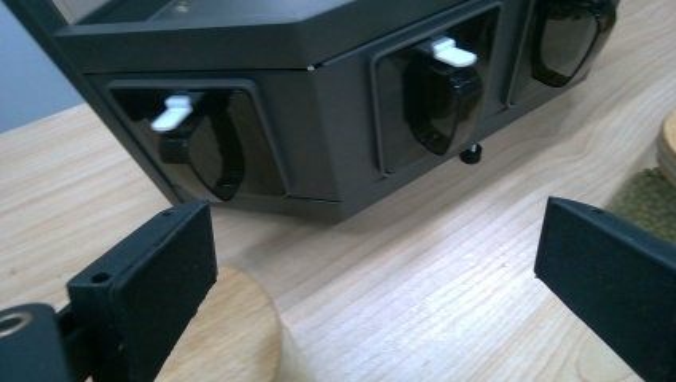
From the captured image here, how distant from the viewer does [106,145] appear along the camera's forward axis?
0.333 meters

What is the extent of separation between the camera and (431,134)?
0.194m

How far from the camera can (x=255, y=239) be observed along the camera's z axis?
24.3cm

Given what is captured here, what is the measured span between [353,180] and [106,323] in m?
0.152

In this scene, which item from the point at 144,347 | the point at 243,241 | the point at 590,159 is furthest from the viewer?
the point at 590,159

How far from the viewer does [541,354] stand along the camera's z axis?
180mm

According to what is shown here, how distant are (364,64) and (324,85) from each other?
2.1 centimetres

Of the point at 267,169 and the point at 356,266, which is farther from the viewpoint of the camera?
the point at 356,266

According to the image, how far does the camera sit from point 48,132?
0.355m

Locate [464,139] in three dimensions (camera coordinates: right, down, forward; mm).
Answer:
(69, -29, 189)

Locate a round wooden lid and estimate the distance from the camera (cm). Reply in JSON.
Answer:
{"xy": [231, 335], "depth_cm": 11.8}

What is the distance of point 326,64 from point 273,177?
0.242 feet

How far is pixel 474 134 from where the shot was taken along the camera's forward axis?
9.58 inches

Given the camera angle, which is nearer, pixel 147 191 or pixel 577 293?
pixel 577 293

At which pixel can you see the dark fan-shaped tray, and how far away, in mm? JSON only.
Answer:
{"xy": [335, 159], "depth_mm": 181}

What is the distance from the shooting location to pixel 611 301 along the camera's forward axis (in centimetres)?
7.3

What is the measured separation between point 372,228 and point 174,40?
16.0 centimetres

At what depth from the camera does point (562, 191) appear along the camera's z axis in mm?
247

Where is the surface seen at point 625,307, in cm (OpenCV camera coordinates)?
(5.9, 2.4, 7.0)
